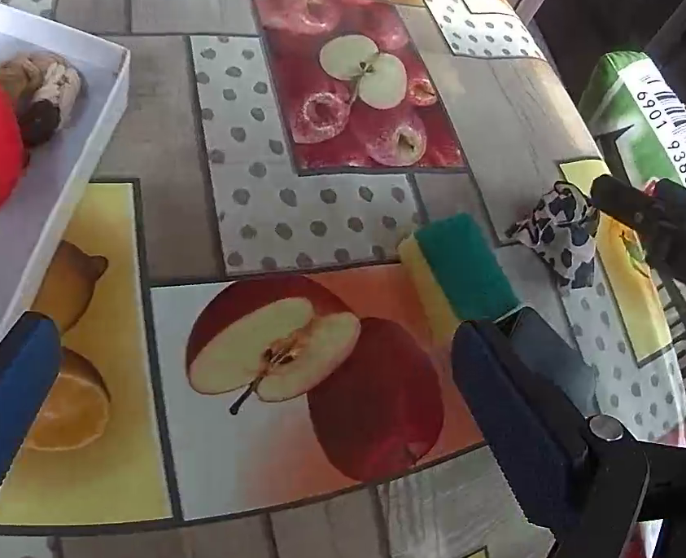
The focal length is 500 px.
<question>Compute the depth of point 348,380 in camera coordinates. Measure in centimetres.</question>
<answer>23.3</answer>
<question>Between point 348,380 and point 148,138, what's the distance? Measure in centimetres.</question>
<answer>15.8</answer>
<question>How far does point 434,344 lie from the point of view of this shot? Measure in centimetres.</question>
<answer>25.7</answer>
